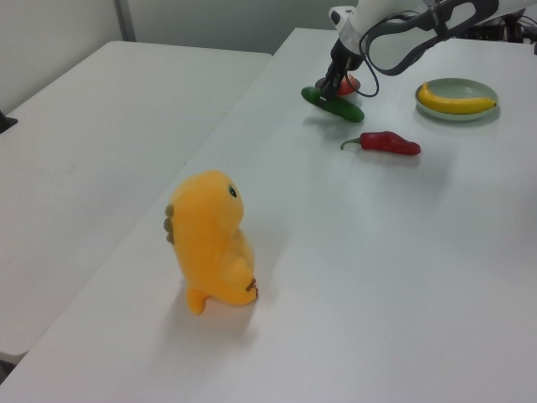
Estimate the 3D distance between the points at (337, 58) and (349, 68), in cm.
3.4
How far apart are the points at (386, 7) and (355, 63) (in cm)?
16.0
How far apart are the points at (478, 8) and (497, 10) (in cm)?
3.3
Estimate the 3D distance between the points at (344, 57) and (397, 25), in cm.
20.1
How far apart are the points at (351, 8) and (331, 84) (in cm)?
17.3
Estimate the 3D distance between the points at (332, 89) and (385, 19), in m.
0.206
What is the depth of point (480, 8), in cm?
97.1
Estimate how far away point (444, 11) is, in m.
1.002
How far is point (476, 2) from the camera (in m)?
0.970
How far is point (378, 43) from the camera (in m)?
1.083
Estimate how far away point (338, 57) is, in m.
1.265
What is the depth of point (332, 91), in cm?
129.9
